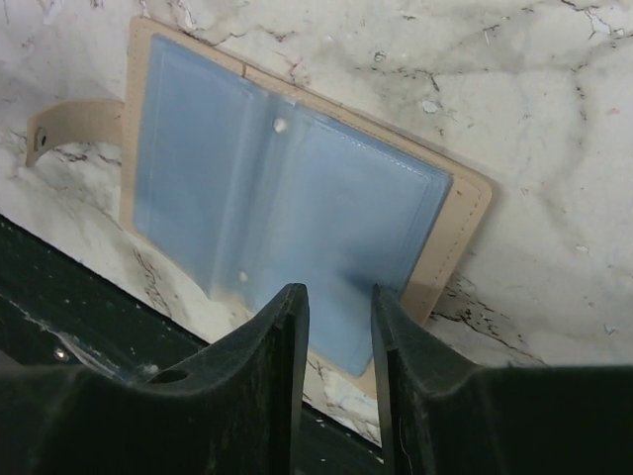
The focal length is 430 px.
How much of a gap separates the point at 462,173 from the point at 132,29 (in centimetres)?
15.0

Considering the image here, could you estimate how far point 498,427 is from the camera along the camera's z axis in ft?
0.099

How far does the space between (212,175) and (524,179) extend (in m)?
0.122

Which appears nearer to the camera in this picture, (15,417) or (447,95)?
(15,417)

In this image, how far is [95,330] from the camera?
0.287 m

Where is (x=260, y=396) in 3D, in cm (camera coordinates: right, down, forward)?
(-1.0, 2.9, 7.8)

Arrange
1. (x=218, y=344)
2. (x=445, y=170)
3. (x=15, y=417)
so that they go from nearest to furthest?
(x=15, y=417)
(x=218, y=344)
(x=445, y=170)

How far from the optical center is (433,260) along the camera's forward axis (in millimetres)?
149

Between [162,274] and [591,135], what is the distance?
0.672 ft

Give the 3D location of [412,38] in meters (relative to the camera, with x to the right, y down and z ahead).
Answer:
(0.030, -0.063, 0.133)

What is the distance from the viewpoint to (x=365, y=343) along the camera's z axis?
0.570ft

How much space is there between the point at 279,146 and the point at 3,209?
0.747 ft

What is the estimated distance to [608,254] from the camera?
12.4 centimetres

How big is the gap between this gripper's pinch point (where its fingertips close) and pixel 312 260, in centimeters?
2.8

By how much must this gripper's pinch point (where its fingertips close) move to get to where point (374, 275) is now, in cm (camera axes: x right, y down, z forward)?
(1.4, -0.5, 1.2)

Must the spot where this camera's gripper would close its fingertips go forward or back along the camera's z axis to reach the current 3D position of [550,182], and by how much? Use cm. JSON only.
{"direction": "back", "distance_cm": 2.3}

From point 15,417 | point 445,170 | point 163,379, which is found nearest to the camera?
point 15,417

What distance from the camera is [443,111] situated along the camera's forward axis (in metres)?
0.135

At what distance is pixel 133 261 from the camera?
0.244 metres

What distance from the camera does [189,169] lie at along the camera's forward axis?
191 mm

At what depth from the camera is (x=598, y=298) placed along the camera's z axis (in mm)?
129

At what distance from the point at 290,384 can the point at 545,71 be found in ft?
0.367

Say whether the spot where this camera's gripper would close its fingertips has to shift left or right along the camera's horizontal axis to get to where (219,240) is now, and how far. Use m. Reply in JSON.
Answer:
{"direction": "left", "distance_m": 0.051}

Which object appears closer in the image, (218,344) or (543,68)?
(218,344)

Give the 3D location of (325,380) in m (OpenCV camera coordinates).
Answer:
(0.005, 0.067, 0.201)

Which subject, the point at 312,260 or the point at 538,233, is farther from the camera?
the point at 312,260

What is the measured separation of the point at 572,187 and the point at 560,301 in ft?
0.126
